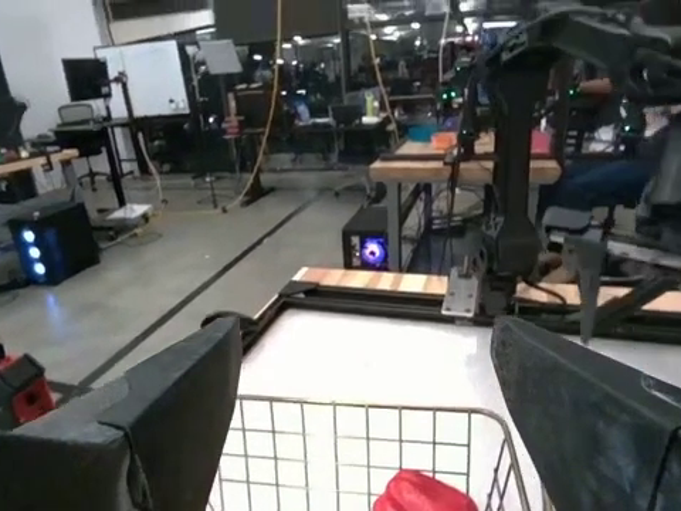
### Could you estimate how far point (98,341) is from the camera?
2.34 m.

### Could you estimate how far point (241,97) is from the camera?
3.77 m.

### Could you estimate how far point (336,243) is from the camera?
3.45 m.

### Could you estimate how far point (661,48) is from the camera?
0.40 m.

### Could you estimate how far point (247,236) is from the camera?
3.74 m.

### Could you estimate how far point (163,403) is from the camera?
0.07 m.

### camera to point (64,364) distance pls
2.15 m.

